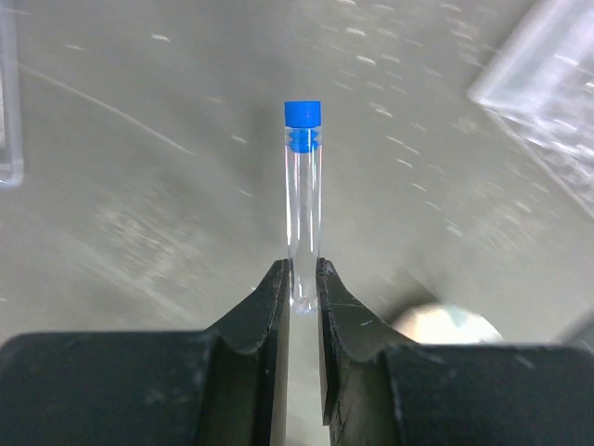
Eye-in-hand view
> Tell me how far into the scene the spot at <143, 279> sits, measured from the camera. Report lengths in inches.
~6.8 in
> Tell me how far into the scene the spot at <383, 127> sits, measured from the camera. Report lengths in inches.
~6.5 in
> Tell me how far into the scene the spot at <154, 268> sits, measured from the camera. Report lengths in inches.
~6.8 in
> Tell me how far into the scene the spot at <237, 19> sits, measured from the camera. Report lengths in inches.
~5.4 in
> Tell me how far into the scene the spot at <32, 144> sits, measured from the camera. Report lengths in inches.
~5.6 in
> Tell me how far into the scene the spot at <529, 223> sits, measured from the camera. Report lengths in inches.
~7.9 in
